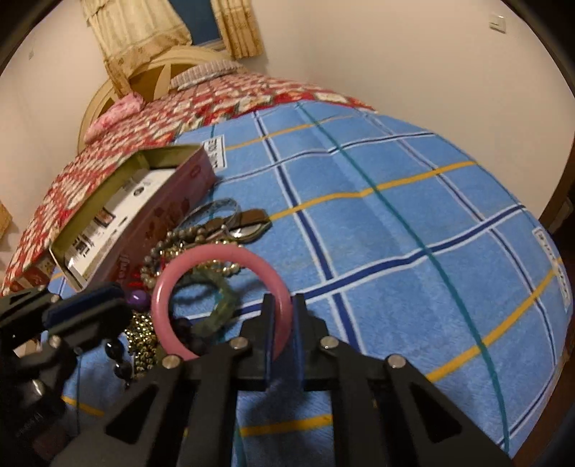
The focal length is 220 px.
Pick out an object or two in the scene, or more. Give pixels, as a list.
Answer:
- pink bangle (169, 287)

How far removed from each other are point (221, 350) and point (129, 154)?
1.921 feet

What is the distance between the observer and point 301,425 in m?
0.090

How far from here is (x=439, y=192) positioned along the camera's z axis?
164 mm

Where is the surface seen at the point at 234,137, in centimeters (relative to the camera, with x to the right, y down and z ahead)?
(-7.0, -16.6, 30.3)

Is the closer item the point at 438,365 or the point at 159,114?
the point at 438,365

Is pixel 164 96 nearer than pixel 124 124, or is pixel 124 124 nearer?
pixel 124 124

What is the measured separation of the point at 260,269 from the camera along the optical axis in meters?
0.129

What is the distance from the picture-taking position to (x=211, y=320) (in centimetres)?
12.4

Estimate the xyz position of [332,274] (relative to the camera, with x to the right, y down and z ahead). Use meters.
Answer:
(0.035, 0.019, 0.144)

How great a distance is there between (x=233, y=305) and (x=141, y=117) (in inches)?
57.29

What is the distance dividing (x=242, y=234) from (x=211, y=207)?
60mm

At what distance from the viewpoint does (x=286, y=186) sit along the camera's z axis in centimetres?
20.9

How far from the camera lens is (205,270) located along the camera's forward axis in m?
0.154

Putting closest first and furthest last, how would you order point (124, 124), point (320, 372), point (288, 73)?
1. point (320, 372)
2. point (124, 124)
3. point (288, 73)

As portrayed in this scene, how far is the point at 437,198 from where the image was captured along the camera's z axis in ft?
0.531

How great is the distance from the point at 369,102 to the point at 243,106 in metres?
1.351

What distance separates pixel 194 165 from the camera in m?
0.202
